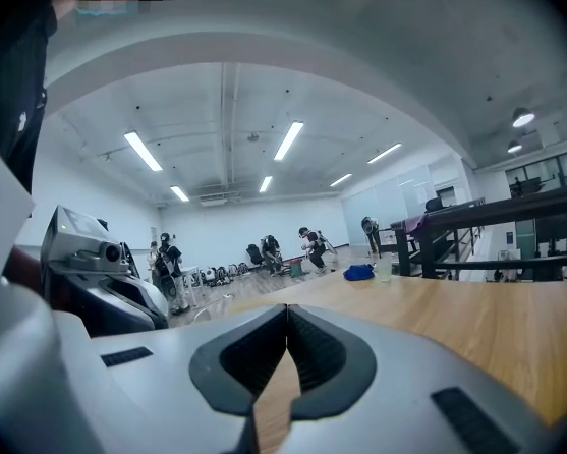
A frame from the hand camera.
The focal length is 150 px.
delta depth pixel (309, 179) vs pixel (260, 128)? Round it. -> 3.6 meters
Distance of pixel (377, 133) relative to pixel (260, 128)? Round it. -> 3.9 meters
For this image, is the camera closer to pixel (258, 273) or not, when compared with pixel (241, 153)? (yes/no) -> No
what depth is pixel (405, 297) at
Round it. -> 0.4 meters
camera distance: pixel (173, 142) less than pixel (377, 133)? (yes/no) -> Yes
